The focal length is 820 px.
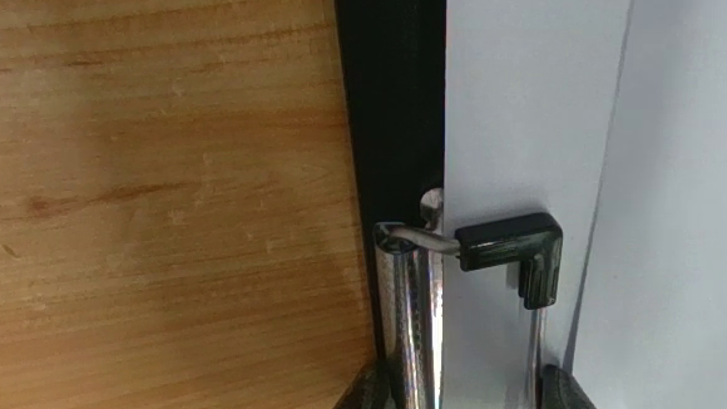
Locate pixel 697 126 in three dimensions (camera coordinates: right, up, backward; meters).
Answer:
(0.053, 0.012, -0.125)

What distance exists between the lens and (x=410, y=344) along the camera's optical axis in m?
0.136

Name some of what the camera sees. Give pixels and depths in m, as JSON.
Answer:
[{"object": "flat black clipboard", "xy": [386, 16], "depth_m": 0.107}, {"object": "silver metal clip", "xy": [433, 374], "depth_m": 0.139}]

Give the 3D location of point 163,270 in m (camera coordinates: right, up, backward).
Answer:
(-0.030, -0.010, -0.128)

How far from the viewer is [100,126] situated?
112mm

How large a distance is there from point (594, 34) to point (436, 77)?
0.075 feet

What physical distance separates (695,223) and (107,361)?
10.2cm

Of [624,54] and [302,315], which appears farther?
[302,315]

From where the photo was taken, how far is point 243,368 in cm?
14.3

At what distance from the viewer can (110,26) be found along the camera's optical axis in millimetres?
105

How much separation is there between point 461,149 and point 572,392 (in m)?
0.042

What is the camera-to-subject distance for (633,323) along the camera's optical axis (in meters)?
0.148

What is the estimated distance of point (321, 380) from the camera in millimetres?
148

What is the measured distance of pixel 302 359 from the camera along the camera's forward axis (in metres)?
0.144

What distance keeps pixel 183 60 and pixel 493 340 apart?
0.068 meters

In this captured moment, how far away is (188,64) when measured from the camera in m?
0.109

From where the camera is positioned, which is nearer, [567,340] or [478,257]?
[478,257]
